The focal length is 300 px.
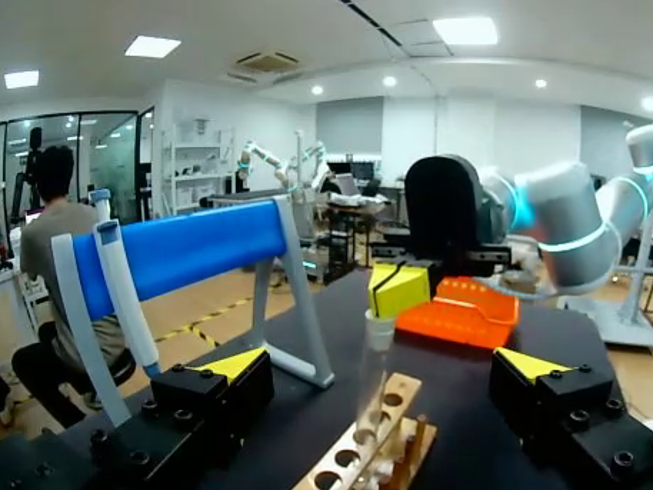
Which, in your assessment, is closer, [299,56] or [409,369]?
[409,369]

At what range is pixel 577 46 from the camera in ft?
5.929

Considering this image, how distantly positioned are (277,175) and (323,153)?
0.981m

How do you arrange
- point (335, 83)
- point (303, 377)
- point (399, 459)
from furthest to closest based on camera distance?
point (335, 83)
point (303, 377)
point (399, 459)

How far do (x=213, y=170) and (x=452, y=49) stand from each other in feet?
13.156

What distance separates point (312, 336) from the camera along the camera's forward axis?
1.352ft

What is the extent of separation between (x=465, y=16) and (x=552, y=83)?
199.9 centimetres

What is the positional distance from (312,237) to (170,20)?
2755mm

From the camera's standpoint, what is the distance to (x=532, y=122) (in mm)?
3860

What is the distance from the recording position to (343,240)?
2.997 meters

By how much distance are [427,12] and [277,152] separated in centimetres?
411.4

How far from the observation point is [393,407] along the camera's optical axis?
268mm

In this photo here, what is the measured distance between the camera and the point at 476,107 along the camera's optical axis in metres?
4.289

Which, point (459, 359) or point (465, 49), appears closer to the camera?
point (459, 359)

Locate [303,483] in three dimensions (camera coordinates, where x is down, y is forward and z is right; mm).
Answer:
(185, 184, -27)

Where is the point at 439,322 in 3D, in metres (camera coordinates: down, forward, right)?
(0.144, 0.520, 0.205)

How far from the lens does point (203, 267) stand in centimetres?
29.5

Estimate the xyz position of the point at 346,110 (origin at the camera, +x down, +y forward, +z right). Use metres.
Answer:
(-2.782, 5.870, 0.341)

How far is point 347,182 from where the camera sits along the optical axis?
2768 millimetres

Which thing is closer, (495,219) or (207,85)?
(495,219)

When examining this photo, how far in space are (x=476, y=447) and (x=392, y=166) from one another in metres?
5.710

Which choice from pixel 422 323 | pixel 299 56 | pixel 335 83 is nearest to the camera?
pixel 422 323

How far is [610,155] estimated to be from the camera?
125.48 inches
